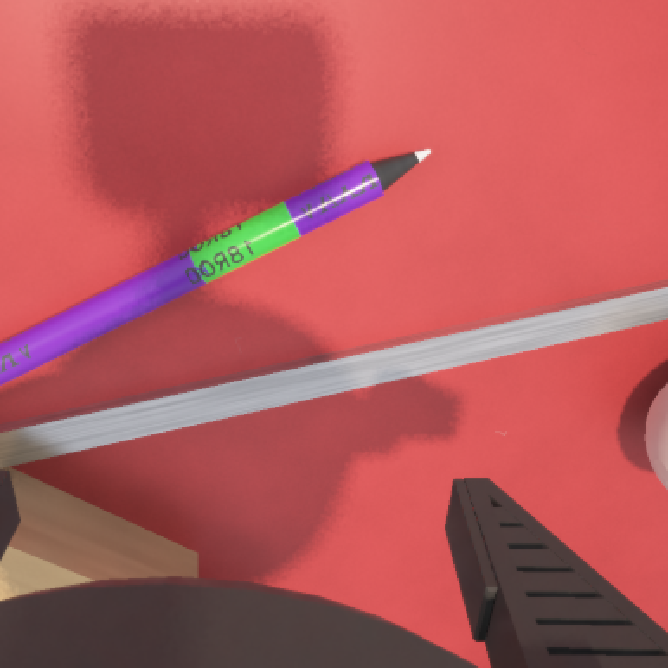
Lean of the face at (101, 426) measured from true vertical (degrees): 90°
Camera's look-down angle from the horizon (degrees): 58°
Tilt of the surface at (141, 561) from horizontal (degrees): 90°
